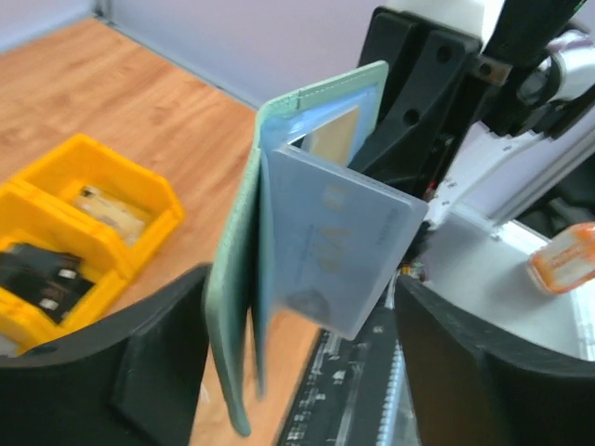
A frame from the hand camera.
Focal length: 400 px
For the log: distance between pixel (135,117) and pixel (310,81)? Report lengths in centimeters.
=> 36.7
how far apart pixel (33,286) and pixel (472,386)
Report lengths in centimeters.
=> 53.2
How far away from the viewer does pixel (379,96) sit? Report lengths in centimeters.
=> 19.3
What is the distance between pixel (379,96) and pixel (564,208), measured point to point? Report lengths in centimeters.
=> 283.4
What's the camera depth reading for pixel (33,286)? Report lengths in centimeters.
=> 47.6
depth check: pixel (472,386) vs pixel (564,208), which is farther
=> pixel (564,208)
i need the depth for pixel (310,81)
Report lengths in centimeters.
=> 86.7
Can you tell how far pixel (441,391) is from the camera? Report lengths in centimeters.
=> 9.1
